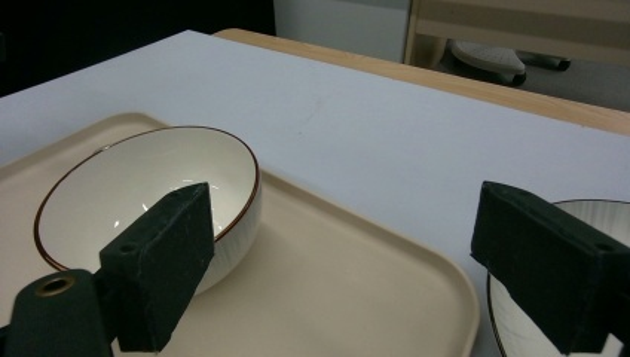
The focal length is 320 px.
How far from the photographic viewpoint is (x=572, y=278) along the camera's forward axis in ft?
0.218

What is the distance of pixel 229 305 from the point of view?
188mm

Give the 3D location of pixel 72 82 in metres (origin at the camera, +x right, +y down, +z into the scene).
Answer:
(-0.331, -0.130, 0.437)

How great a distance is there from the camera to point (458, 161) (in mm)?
279

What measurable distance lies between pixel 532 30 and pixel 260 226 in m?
1.298

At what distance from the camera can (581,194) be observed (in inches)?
9.63

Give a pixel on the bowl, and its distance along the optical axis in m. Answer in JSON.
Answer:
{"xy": [132, 185], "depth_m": 0.208}

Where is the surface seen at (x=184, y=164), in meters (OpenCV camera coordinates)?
(-0.088, -0.009, 0.219)

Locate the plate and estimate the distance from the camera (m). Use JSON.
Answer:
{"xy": [602, 211], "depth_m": 0.197}

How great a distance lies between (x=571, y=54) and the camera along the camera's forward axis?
108.1 cm

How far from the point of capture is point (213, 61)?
1.545ft

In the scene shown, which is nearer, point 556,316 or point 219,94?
point 556,316

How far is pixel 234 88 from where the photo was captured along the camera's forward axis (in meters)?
0.402

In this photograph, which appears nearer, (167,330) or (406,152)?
(167,330)

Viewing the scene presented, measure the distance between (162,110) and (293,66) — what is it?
7.18 inches

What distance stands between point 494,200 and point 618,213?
17.3cm

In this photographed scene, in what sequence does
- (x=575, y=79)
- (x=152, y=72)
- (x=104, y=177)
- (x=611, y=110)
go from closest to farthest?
(x=104, y=177)
(x=611, y=110)
(x=152, y=72)
(x=575, y=79)

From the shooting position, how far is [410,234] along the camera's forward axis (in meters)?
0.223

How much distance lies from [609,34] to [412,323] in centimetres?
130.7
